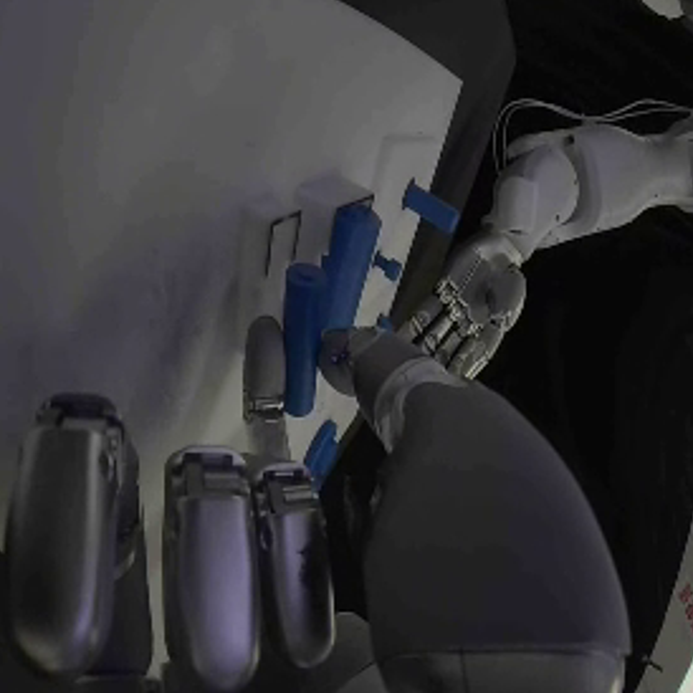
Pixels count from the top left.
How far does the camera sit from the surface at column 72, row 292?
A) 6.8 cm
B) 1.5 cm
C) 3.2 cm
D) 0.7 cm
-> A
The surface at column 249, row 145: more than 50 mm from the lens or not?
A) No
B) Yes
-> B
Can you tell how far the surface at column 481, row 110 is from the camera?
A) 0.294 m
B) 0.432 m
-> B
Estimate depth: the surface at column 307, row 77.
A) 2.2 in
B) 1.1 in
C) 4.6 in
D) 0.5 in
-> C
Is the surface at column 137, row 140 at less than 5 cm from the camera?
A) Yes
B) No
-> B
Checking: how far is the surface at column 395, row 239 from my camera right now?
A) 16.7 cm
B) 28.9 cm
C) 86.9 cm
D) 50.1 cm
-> B
